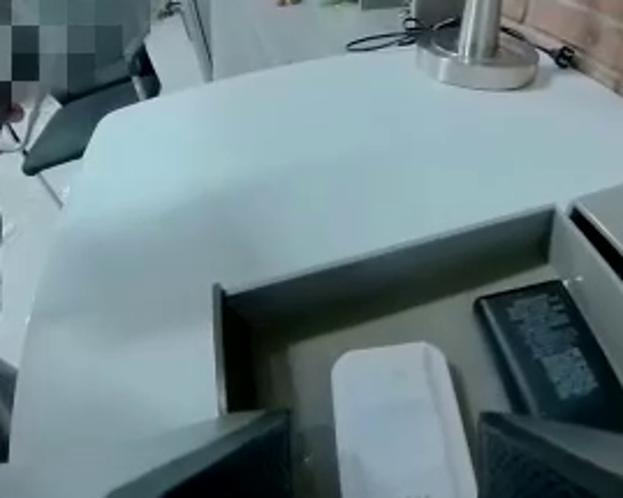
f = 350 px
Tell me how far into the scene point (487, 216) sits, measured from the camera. 0.208 metres
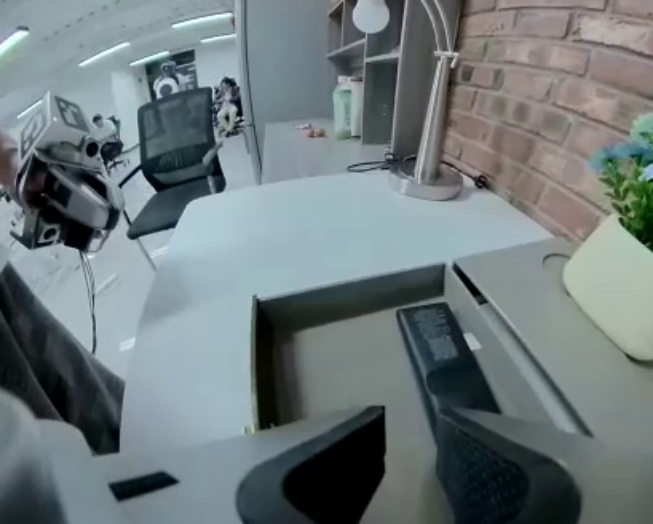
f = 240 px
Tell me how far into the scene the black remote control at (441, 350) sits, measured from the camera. 0.156 metres
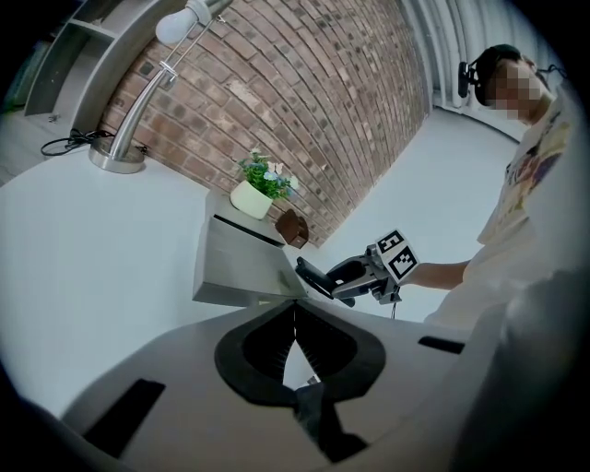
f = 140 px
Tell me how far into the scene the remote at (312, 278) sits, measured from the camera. 0.263 metres
